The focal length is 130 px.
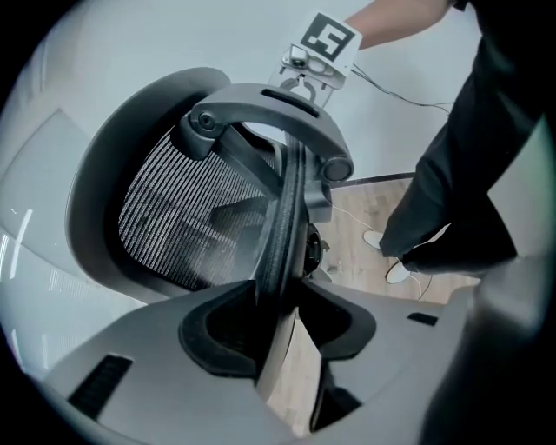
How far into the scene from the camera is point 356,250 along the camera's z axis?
0.901 m

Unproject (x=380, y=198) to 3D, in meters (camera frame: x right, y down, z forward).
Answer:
(0.913, -0.209, 0.995)

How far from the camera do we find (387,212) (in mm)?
922

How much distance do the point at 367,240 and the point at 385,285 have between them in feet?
1.179

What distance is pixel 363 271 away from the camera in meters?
0.819

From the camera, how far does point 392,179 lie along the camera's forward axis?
100.1cm

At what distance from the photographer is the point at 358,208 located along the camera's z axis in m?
1.037

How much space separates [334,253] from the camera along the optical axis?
3.102 feet

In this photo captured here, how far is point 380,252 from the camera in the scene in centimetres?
82.1

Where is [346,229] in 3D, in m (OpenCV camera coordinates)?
(0.550, 0.065, 0.992)

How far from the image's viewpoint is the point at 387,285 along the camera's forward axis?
27.85 inches

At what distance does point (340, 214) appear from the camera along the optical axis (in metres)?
1.068

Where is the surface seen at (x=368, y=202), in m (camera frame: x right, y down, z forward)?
(0.804, -0.176, 1.024)
